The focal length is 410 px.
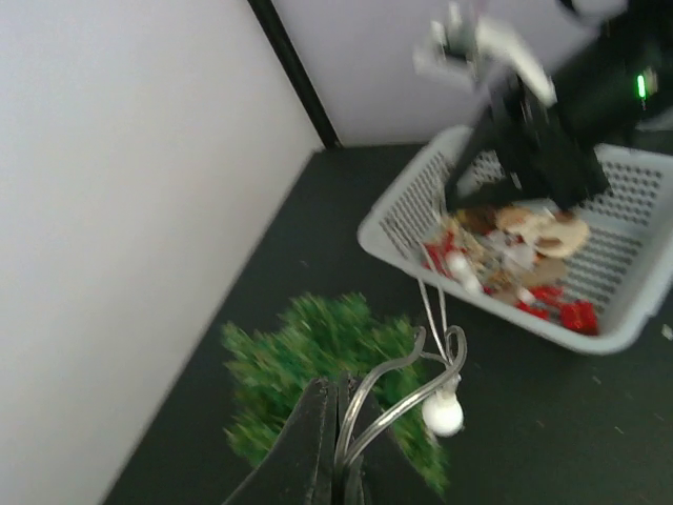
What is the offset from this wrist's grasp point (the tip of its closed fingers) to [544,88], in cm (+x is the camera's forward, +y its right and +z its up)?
(13.0, 11.3, 12.5)

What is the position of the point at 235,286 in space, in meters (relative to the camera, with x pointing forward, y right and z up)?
(0.793, -0.197, -0.059)

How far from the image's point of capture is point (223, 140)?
2.448 ft

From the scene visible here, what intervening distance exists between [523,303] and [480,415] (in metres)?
0.151

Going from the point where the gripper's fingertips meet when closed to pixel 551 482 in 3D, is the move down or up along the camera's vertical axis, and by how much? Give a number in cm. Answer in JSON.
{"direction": "down", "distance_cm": 20.0}

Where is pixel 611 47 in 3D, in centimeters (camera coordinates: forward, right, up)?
(21.1, 14.2, 10.7)

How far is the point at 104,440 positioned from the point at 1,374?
188 mm

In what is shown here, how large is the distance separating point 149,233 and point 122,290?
0.097 m

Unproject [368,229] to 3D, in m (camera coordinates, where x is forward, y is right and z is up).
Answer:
(0.594, 0.044, 0.037)

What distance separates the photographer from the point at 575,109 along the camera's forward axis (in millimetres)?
223

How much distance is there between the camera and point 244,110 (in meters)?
0.782

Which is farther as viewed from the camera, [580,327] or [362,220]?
[362,220]

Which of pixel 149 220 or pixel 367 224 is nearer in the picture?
pixel 367 224

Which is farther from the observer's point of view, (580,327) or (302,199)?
(302,199)

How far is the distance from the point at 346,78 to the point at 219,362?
0.608 metres

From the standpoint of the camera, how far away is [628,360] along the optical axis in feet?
1.500

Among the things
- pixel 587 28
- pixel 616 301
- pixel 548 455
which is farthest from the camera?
pixel 587 28

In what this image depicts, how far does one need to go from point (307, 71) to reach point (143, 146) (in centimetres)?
41.0

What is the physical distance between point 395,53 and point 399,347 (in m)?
0.624

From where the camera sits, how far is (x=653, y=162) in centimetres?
47.7

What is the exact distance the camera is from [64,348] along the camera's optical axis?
21.94 inches

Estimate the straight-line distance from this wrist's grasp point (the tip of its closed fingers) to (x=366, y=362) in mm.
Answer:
244

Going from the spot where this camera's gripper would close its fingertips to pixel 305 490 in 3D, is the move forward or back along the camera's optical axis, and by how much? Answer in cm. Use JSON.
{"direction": "back", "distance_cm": 4.2}

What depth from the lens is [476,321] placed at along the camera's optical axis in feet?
1.823

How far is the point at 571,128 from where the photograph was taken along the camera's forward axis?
0.744 ft

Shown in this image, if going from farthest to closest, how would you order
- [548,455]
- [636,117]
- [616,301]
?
[616,301]
[548,455]
[636,117]

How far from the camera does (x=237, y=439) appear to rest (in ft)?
1.083
